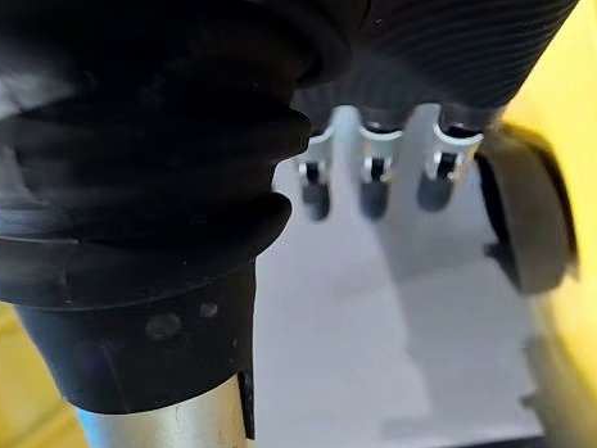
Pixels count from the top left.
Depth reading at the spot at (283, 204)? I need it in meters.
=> 0.079 meters
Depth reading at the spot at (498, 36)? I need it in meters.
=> 0.084 meters
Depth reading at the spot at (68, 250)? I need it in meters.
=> 0.061 meters
